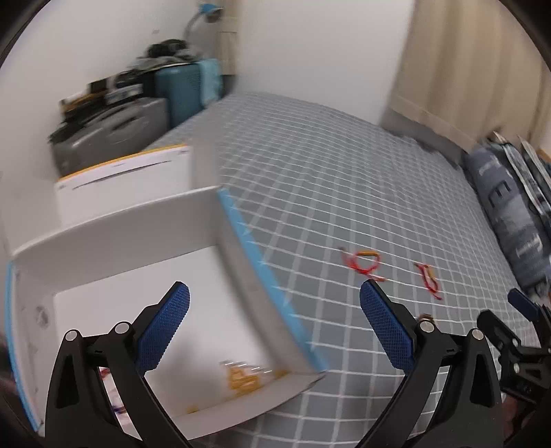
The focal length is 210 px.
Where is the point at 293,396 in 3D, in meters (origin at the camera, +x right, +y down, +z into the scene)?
(0.015, 0.133, 0.125)

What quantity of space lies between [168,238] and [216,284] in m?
0.094

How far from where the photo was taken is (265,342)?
0.825 ft

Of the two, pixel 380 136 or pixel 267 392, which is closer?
pixel 267 392

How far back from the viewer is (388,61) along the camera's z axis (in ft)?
2.287

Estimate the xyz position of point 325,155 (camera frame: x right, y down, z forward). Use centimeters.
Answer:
(17.9, -24.7, 69.5)

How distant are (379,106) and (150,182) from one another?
1.100 m

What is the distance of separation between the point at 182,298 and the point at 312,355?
118mm

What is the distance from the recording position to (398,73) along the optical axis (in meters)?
0.698

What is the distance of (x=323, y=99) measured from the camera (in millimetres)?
956

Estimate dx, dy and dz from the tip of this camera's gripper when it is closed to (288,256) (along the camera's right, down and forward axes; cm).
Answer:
(2.5, 1.7, 23.3)

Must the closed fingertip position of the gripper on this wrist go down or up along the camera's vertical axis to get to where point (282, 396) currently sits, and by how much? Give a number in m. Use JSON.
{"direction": "down", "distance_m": 0.109}

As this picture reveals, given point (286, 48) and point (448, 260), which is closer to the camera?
point (448, 260)

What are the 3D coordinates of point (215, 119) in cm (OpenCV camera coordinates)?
(-23.7, -43.5, 76.0)

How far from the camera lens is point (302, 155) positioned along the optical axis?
666 mm

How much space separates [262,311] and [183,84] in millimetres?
886

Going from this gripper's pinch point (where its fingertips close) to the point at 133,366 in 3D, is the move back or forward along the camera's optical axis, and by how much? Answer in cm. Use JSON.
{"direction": "back", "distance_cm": 8.6}

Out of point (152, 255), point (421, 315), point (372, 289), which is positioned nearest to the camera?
point (372, 289)

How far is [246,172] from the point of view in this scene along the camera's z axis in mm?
540

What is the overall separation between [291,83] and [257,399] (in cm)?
121.9

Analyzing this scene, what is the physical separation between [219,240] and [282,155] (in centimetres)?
41.5

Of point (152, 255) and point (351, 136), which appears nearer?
point (152, 255)

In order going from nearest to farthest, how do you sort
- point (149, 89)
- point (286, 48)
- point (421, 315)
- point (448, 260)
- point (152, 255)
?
point (152, 255) < point (421, 315) < point (448, 260) < point (149, 89) < point (286, 48)

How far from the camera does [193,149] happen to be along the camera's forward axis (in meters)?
0.429

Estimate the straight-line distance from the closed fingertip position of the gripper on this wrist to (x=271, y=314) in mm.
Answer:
87

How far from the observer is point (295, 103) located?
93.7cm

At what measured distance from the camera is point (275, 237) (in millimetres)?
393
